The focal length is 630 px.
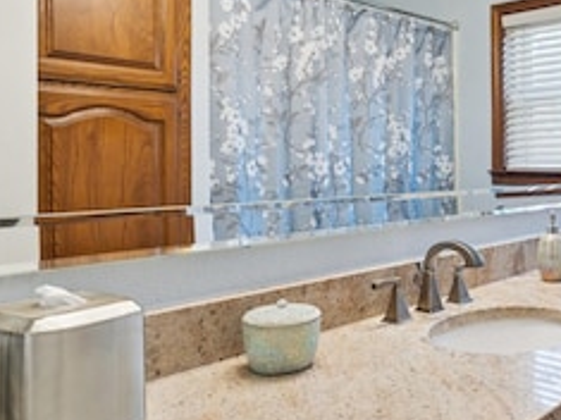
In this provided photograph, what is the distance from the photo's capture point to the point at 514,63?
1.70m

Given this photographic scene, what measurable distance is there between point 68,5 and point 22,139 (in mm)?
187

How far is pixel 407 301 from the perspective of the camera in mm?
1297

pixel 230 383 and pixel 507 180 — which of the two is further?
pixel 507 180

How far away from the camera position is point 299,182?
122cm

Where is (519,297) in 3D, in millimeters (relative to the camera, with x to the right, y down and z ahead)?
(549, 204, 1387)

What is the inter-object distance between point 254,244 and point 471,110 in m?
0.77

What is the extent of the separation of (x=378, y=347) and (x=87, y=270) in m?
0.46

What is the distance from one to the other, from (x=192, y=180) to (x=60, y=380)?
39cm

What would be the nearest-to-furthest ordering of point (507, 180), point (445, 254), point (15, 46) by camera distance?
point (15, 46) → point (445, 254) → point (507, 180)

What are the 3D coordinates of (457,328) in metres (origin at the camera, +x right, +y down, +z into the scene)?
(0.37, 0.25, 1.30)

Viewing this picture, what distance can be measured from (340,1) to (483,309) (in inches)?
28.0

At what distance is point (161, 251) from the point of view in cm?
103

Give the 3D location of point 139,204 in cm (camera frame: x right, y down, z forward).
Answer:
(-19, -1, 103)

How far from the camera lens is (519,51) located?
1.71 metres

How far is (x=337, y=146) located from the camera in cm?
130

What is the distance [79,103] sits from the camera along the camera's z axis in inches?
38.1

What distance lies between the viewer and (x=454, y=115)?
5.10 feet

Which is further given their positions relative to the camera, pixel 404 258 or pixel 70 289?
pixel 404 258

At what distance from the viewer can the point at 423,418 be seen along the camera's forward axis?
0.78 metres

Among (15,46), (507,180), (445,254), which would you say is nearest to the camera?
(15,46)

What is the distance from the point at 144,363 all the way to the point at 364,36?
2.62 ft
